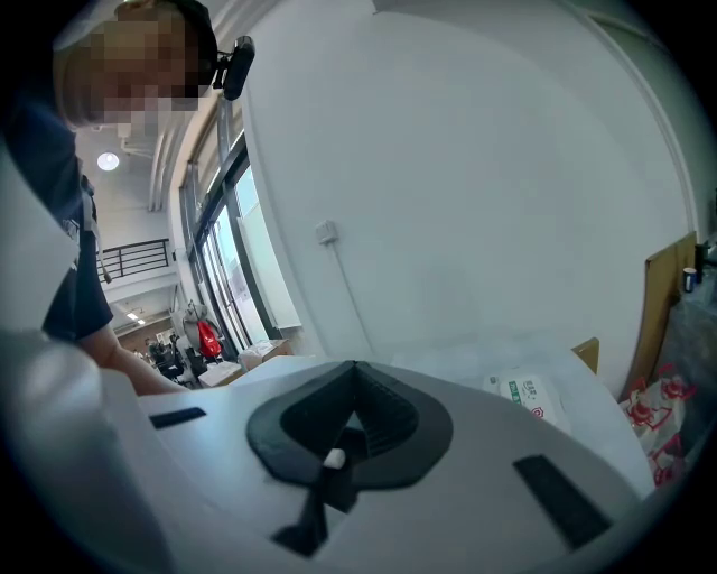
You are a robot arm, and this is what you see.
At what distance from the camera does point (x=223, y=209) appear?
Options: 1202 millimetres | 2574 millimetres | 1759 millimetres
1759 millimetres
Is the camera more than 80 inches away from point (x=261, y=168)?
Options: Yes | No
No
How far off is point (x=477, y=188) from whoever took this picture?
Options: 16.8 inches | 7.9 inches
16.8 inches
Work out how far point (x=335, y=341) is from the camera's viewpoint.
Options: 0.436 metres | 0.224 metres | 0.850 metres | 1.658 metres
0.850 metres
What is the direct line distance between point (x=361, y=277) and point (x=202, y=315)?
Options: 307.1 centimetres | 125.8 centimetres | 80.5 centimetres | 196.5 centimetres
307.1 centimetres
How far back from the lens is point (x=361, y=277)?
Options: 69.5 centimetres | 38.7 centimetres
69.5 centimetres
